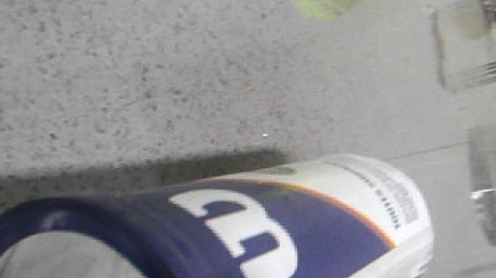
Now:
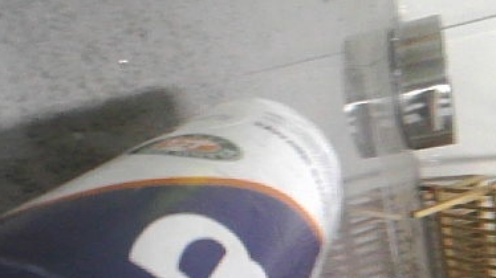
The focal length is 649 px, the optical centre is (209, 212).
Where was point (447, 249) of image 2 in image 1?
out of view
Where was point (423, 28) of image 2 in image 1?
out of view
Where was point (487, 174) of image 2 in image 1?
out of view
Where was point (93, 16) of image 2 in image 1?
[245, 101]
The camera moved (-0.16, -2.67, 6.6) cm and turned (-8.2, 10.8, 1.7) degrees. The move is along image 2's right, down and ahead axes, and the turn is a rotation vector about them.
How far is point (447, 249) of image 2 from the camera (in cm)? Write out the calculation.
In image 1: out of view, so can't triangulate
Depth by eye: about 132.3 cm
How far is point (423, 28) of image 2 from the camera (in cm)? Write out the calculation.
In image 1: out of view, so can't triangulate
Depth by eye: about 114.0 cm
